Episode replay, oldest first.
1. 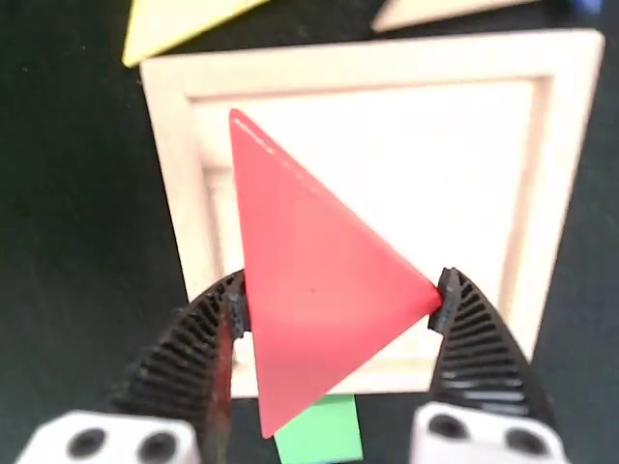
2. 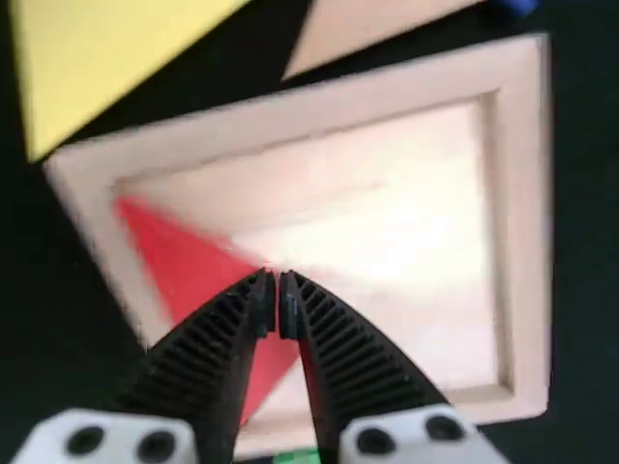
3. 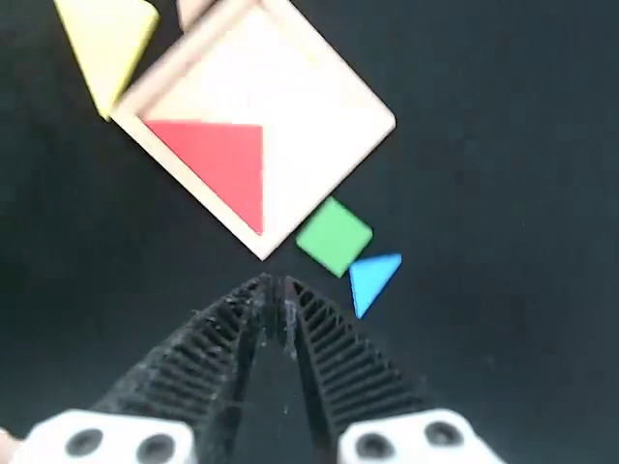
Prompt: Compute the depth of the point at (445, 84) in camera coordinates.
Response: approx. 29.6 centimeters

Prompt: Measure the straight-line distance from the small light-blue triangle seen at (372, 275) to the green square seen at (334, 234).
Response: approx. 3.9 centimeters

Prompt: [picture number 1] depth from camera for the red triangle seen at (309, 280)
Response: approx. 10.8 centimeters

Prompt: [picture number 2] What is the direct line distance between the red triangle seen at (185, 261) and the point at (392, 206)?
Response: approx. 6.6 centimeters

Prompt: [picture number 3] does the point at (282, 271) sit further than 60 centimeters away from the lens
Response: no

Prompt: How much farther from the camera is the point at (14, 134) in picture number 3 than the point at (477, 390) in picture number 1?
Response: 17.0 centimeters

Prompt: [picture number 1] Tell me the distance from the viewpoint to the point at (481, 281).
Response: approx. 16.9 centimeters

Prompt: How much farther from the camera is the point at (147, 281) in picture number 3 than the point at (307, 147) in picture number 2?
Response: 14.9 centimeters

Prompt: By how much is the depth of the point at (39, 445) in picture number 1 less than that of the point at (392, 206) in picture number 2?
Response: 6.3 centimeters

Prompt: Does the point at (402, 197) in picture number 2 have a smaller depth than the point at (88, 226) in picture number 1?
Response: yes

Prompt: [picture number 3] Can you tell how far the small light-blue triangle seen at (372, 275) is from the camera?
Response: approx. 29.1 centimeters

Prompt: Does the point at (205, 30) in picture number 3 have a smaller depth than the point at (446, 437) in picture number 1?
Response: no

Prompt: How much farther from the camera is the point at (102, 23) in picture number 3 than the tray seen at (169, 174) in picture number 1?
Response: 11.7 centimeters

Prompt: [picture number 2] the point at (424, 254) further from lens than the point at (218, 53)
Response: yes

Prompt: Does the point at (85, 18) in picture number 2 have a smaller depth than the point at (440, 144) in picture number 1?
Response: yes

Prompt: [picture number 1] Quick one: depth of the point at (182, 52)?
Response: approx. 13.0 centimeters

